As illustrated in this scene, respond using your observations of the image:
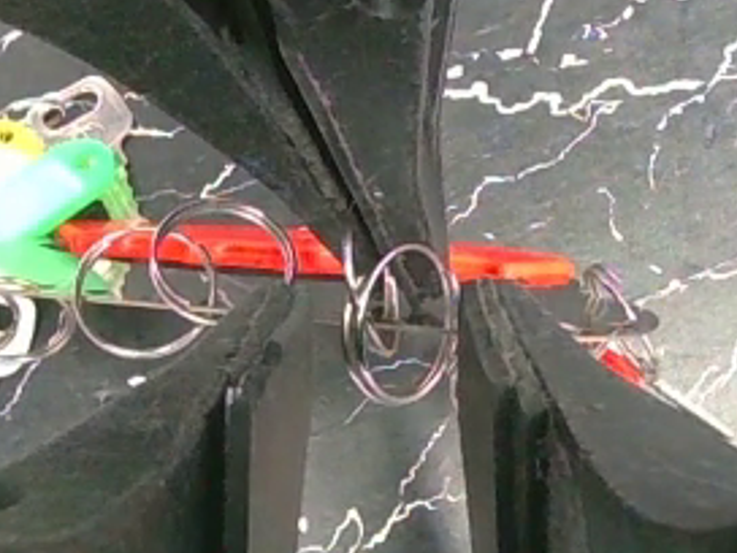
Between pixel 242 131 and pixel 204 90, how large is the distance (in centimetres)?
1.1

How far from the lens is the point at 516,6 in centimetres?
26.6

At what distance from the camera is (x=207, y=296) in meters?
0.25

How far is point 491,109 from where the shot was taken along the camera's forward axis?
26.1cm

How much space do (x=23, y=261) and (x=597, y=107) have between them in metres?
0.14

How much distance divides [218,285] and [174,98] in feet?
0.40

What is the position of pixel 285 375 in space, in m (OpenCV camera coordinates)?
(-0.009, 0.011, 0.125)

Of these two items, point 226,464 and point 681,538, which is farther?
point 226,464

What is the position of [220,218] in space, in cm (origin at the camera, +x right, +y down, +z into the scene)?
(-3.5, -1.4, 25.8)

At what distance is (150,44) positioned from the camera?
11.8 centimetres

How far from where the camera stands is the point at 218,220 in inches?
10.15

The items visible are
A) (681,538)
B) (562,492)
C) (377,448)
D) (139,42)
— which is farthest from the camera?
(377,448)

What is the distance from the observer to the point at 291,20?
117 millimetres

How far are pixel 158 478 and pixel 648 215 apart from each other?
0.19 metres

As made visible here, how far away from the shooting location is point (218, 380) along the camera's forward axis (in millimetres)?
107

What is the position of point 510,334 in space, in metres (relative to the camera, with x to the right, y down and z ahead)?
(0.016, 0.006, 0.120)

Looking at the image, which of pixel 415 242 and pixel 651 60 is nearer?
pixel 415 242

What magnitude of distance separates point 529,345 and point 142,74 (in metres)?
0.06

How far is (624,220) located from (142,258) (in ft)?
0.37

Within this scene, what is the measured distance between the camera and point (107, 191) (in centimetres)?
25.0

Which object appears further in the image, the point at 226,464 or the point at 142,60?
the point at 142,60

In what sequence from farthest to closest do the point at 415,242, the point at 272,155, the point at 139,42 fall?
the point at 415,242 > the point at 272,155 > the point at 139,42

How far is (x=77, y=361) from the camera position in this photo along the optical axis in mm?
255
